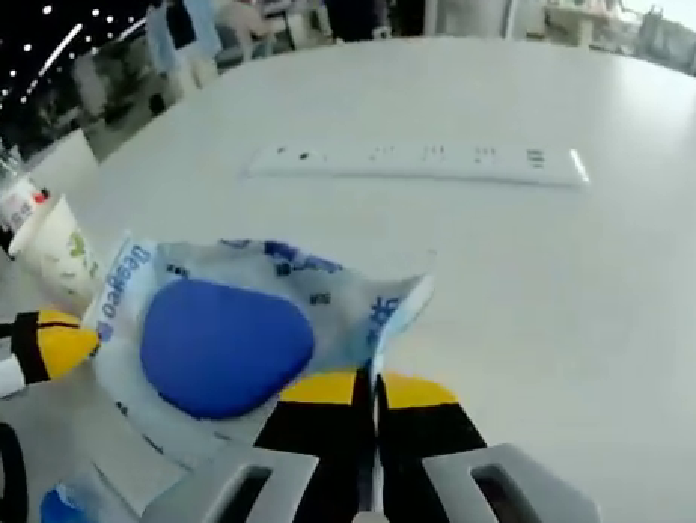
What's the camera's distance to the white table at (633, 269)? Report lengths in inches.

approximately 5.0 in

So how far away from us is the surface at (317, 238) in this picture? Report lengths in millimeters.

approximately 195 mm

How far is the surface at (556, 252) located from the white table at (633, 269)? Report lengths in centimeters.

approximately 5.2 cm

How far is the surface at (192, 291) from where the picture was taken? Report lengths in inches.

approximately 6.7 in

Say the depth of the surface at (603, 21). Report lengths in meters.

approximately 1.412 m

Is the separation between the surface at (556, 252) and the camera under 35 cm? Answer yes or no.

yes

